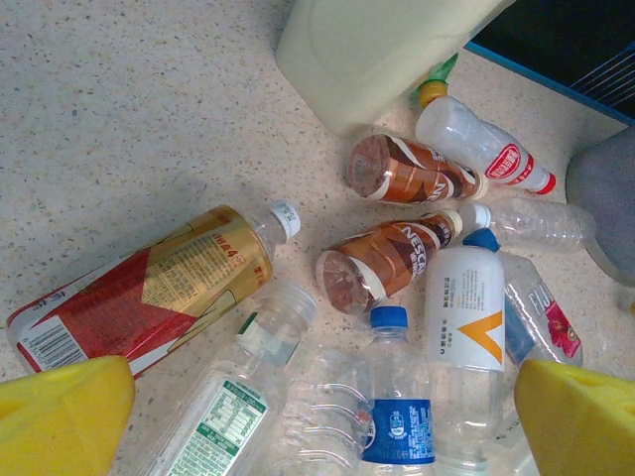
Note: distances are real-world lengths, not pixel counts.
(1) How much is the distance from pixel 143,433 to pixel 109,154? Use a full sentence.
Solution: The real-world distance between pixel 143,433 and pixel 109,154 is approximately 19.9 cm.
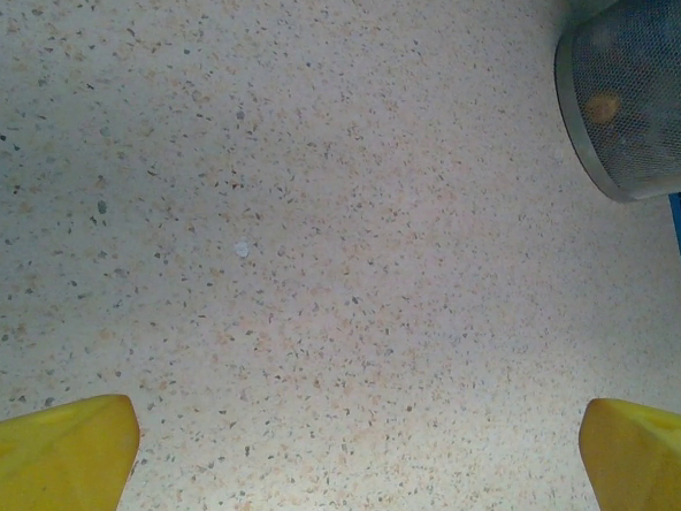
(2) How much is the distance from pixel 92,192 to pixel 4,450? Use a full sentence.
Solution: The real-world distance between pixel 92,192 and pixel 4,450 is approximately 13.8 cm.
